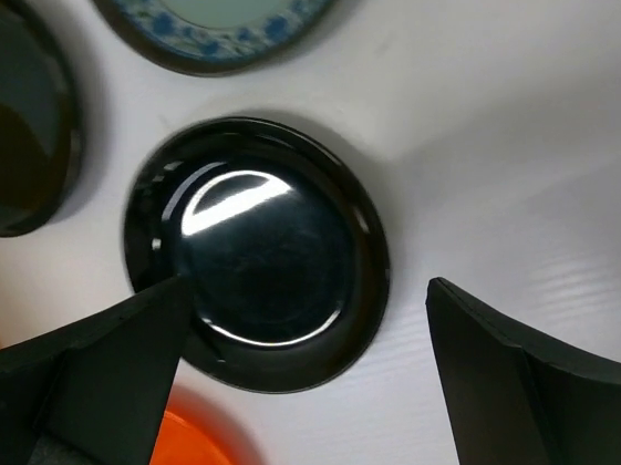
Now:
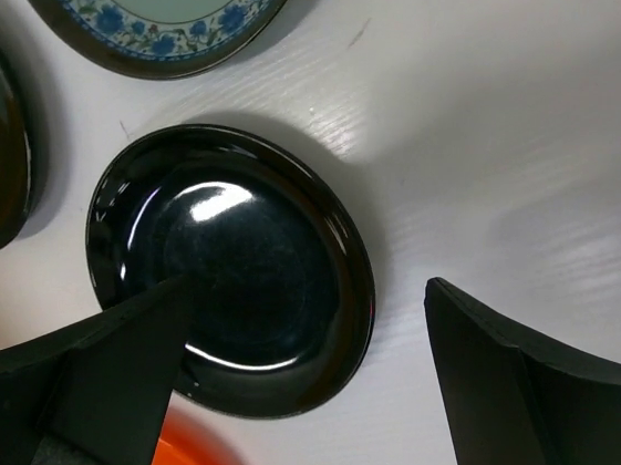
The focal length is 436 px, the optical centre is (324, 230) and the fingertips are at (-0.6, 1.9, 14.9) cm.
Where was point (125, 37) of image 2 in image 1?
[175, 39]
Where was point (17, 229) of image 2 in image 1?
[49, 213]
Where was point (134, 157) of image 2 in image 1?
[176, 146]
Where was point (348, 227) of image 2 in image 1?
[371, 215]
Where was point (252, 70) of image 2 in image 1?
[289, 72]
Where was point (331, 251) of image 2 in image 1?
[353, 236]
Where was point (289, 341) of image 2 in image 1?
[307, 319]
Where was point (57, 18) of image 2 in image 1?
[116, 19]
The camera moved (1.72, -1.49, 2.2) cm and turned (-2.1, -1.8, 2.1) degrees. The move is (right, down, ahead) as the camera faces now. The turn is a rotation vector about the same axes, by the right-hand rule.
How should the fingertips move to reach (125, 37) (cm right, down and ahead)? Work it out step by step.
Same point in image 1: (175, 39)
Lens distortion: small
Corrected for the turn = (175, 39) rotated by (2.1, 1.8, -2.1) degrees = (181, 27)
Parallax in x = 181 - 125 = 56 px
Pixels from centre = 181 - 324 = -143 px
Depth = (focal length * move right - pixels from centre * move ahead) / parallax = (436 * 1.72 - (-143) * 2.2) / 56 = (749.92 - (-314.6)) / 56 = 1064.52 / 56 = 19.0 cm
Right of the camera: about -8.7 cm
Down from the camera: about -8.5 cm
Offset = (right, down, depth) - fingertips = (-8.7, -8.5, 19.0) - (-0.6, 1.9, 14.9) = (-8.1, -10.4, 4.1) cm
Between the fingers? no
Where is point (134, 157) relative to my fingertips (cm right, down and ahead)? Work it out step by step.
Same point in image 1: (176, 146)
Lens distortion: small
Corrected for the turn = (176, 146) rotated by (2.1, 1.8, -2.1) degrees = (187, 135)
Parallax in x = 187 - 134 = 53 px
Pixels from centre = 187 - 324 = -137 px
Depth = (focal length * move right - pixels from centre * move ahead) / parallax = (436 * 1.72 - (-137) * 2.2) / 53 = (749.92 - (-301.4)) / 53 = 1051.32 / 53 = 19.8 cm
Right of the camera = (x - centre x) * depth / focal length = (134 - 324) * 19.8 / 436 = -8.6 cm
Down from the camera = (y - centre y) * depth / focal length = (157 - 230) * 19.8 / 436 = -3.3 cm
Offset = (right, down, depth) - fingertips = (-8.6, -3.3, 19.8) - (-0.6, 1.9, 14.9) = (-8.0, -5.2, 4.9) cm
Between the fingers? no
